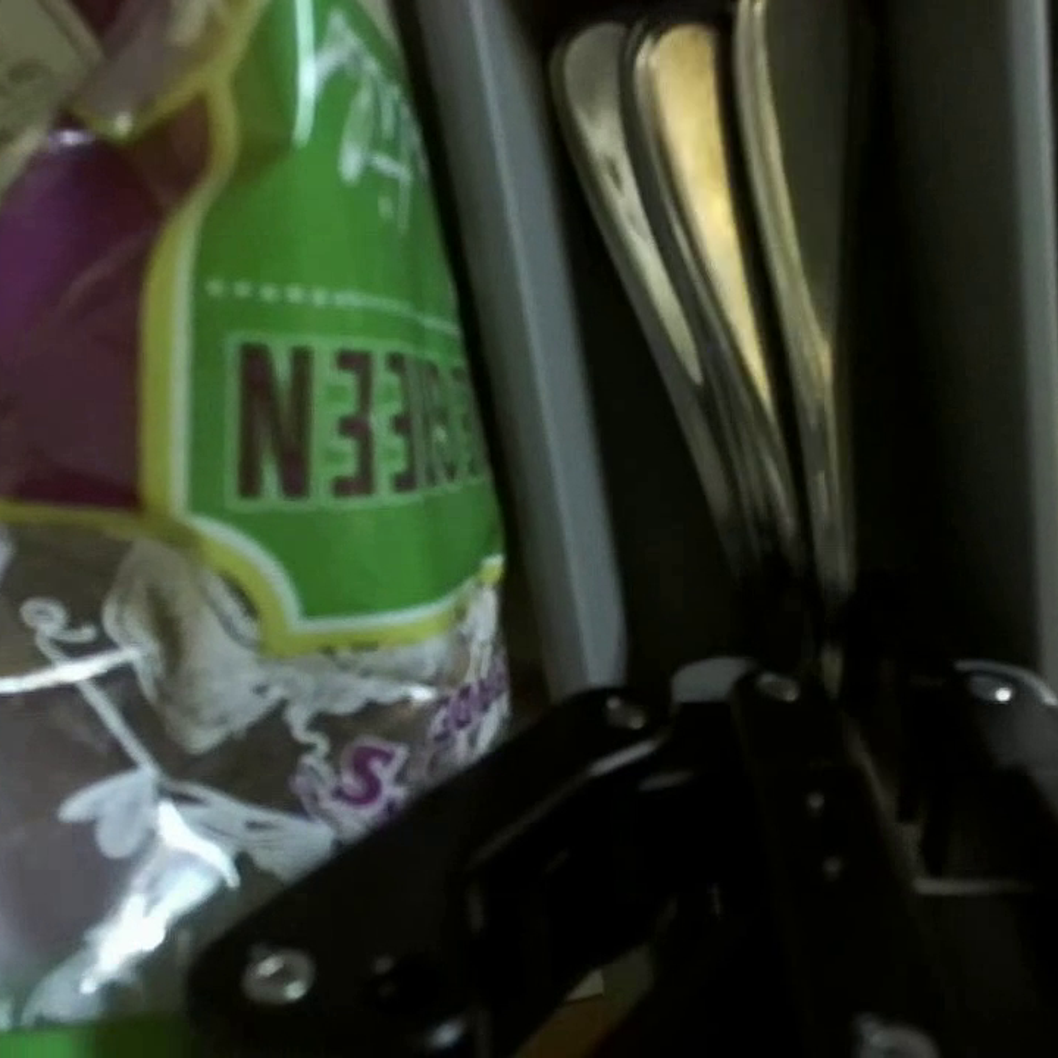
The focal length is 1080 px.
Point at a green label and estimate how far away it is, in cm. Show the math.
Position in the image: (315, 457)
Opposite edges: (239, 62), (348, 646)
Apparent size = √((348 − 239)² + (646 − 62)²) = 594 px
Physical size ≈ 5.1 cm
Depth = focal length × physical size ÷ apparent size = 1080 × 5.1 ÷ 594 = 9.3 cm
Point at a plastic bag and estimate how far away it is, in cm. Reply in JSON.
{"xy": [172, 553], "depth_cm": 9.2}
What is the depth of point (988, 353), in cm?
14.6
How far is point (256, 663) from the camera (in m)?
0.096
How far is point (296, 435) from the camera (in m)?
0.092
